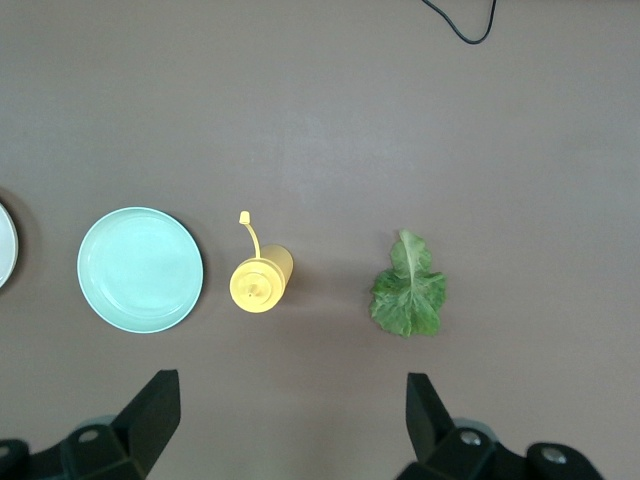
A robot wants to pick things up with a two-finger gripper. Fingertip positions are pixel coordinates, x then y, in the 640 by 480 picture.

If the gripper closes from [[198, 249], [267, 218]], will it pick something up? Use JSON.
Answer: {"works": false, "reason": "off_balance"}

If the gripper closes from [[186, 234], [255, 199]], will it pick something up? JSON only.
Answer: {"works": false, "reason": "off_balance"}

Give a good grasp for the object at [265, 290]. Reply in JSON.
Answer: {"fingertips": [[228, 296], [292, 267]]}

